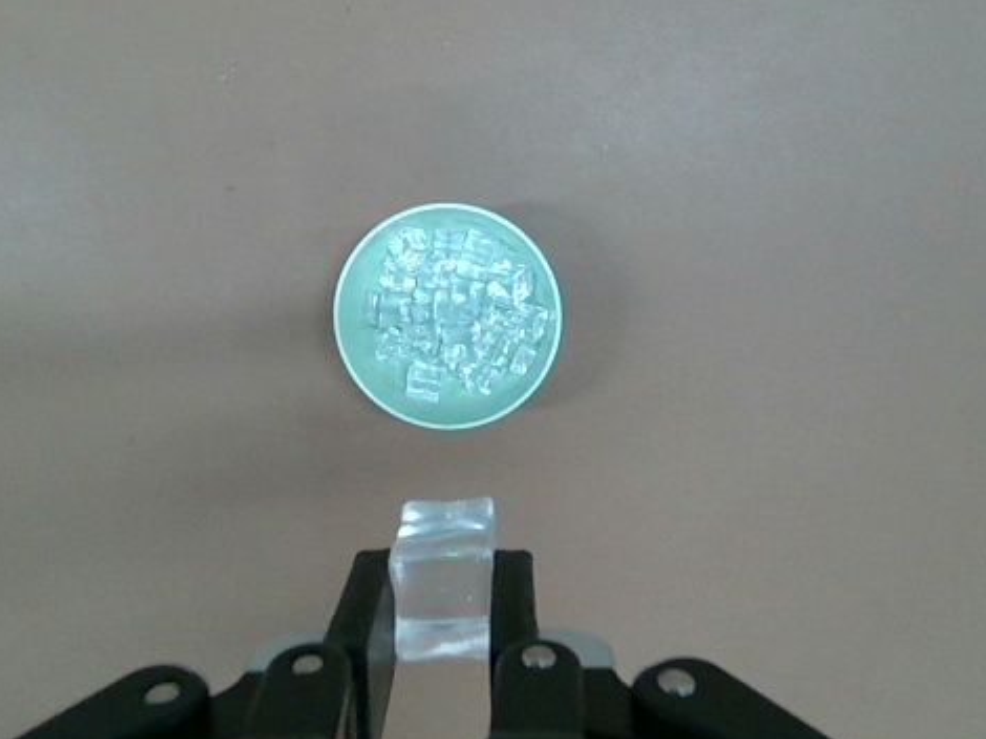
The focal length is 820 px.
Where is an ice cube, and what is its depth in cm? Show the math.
Location: (443, 576)
Edges: (391, 580), (491, 580)
Span in the image = 491 − 391 = 100 px
Real span ≈ 1.8 cm
Distance from the camera = focal length × real span ÷ span in the image = 820 × 1.8 ÷ 100 = 14.8 cm
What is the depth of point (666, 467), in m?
0.54
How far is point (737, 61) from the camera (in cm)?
50.1
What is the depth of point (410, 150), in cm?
51.7
